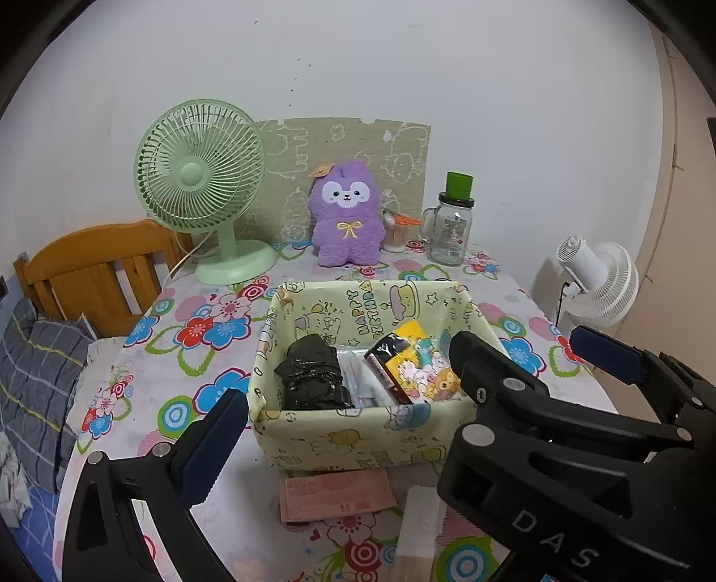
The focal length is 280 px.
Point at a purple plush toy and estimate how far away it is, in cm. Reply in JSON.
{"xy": [347, 215], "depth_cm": 47.9}
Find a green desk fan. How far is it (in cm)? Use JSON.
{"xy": [201, 178], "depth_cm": 30.3}
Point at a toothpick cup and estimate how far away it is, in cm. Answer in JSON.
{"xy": [394, 233], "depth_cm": 54.9}
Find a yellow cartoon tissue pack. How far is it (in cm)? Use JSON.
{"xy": [415, 363], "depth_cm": 21.2}
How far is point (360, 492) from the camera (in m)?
0.19
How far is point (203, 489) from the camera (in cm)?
6.5
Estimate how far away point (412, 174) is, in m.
0.56
